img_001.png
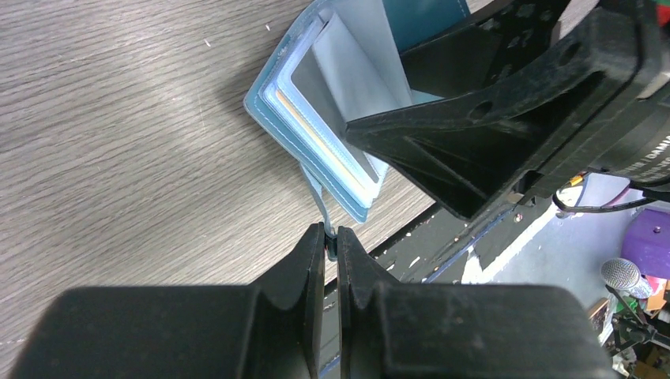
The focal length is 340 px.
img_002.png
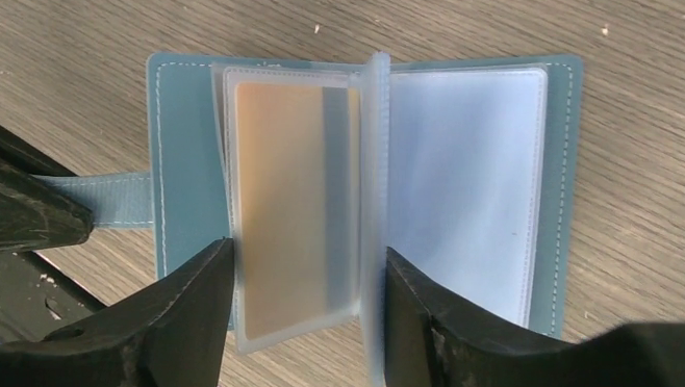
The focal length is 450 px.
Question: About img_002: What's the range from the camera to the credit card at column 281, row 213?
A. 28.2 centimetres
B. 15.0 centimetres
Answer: B. 15.0 centimetres

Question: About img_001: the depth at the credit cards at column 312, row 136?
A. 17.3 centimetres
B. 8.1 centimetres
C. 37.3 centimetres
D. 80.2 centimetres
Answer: A. 17.3 centimetres

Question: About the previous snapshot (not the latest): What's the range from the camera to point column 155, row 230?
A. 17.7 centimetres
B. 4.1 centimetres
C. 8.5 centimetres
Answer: A. 17.7 centimetres

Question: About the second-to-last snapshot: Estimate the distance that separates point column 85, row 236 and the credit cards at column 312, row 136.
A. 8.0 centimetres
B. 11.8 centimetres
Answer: B. 11.8 centimetres

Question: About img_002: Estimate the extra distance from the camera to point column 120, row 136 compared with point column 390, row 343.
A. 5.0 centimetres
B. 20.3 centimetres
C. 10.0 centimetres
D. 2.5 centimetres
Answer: C. 10.0 centimetres

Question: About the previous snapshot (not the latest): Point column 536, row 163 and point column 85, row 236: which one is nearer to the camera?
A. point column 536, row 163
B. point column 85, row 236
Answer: A. point column 536, row 163

